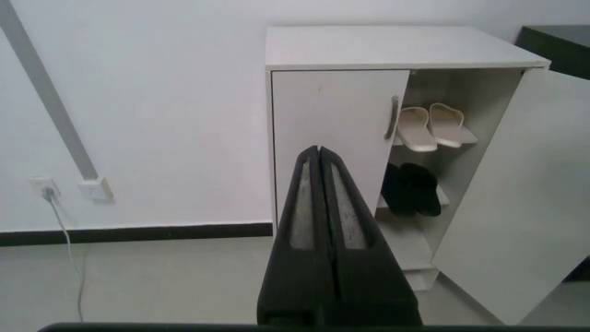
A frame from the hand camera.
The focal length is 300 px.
Please determine how far apart the closed door located at column 336, row 138 and pixel column 546, row 182 are. Give it in mm.
Roughly 409 mm.
Tell me the distance between pixel column 158, row 109 and pixel column 450, row 289. Give it in mm.
Roughly 1053 mm.
Between pixel column 450, row 289 and pixel column 385, row 113, which is at greater depth?
Pixel column 450, row 289.
Camera-to-pixel column 21, row 199 range? Give it in mm.
Roughly 957 mm.
Are the camera and the closed door located at column 336, row 138 separated by more than 1000 mm?
No.
Along the optical axis, what's the offset from pixel column 546, row 182 to pixel column 242, row 158? Give it in mm.
Roughly 334 mm.
